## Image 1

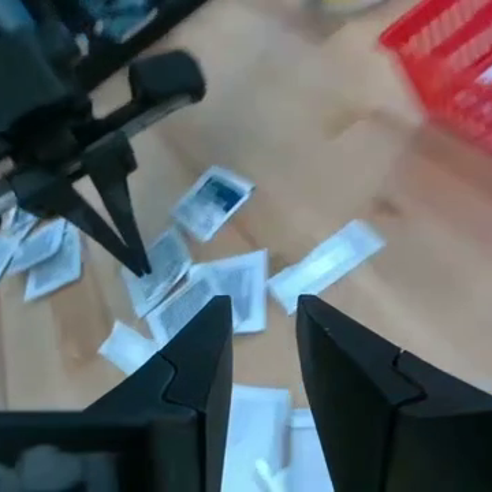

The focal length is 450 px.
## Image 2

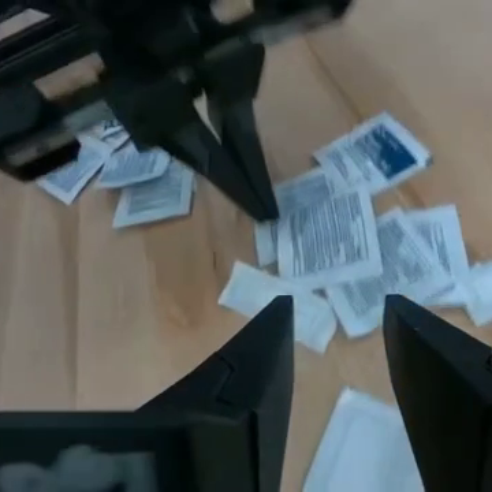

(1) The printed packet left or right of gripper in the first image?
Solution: left
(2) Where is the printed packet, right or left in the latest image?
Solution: right
